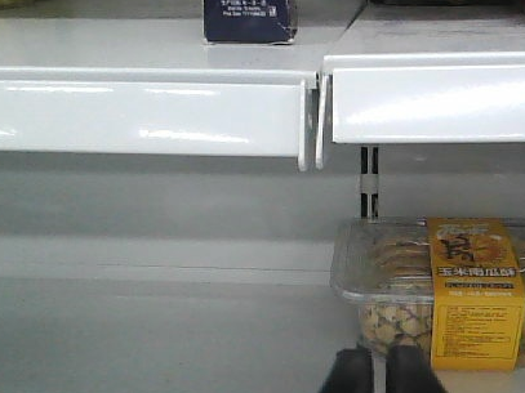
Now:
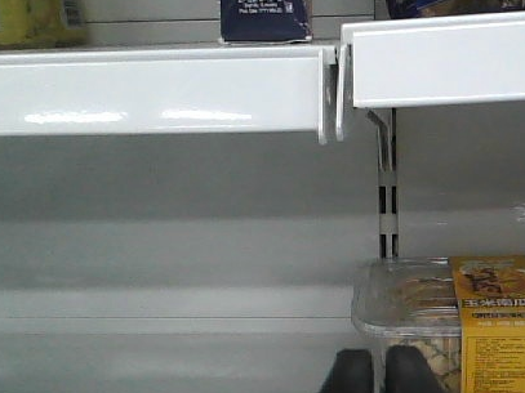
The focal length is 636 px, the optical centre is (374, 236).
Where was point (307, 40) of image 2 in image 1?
[291, 43]
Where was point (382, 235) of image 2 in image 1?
[363, 194]
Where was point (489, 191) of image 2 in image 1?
[468, 155]
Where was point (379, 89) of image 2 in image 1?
[358, 125]
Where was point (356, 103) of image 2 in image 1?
[336, 138]
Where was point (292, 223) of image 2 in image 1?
[274, 180]
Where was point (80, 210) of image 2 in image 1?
[63, 161]
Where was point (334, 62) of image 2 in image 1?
[316, 87]
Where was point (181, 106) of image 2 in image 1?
[167, 127]
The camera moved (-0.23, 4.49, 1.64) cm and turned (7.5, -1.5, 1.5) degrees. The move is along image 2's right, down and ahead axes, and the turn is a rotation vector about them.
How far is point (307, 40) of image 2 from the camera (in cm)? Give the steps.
Match in image 1: (291, 43)
Lens distortion: small
With the camera's turn undone = (291, 43) rotated by (-7.5, 1.5, -1.5) degrees = (306, 133)
Shift in y = 133 − 40 = 93 px
Pixels from centre = 133 − 236 = -103 px
Depth = (focal length × move down − pixels from centre × move ahead) ÷ shift = (636 × 4.49 − (-103) × 1.64) ÷ 93 = (2855.64 − (-168.92)) ÷ 93 = 3024.56 ÷ 93 = 32.5 cm
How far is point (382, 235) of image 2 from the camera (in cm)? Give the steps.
Match in image 1: (363, 194)
Lens distortion: small
With the camera's turn undone = (363, 194) rotated by (-7.5, 1.5, -1.5) degrees = (380, 277)
Shift in y = 277 − 235 = 42 px
Pixels from centre = 277 − 236 = 41 px
Depth = (focal length × move down − pixels from centre × move ahead) ÷ shift = (636 × 4.49 − 41 × 1.64) ÷ 42 = (2855.64 − 67.24) ÷ 42 = 2788.4 ÷ 42 = 66.4 cm
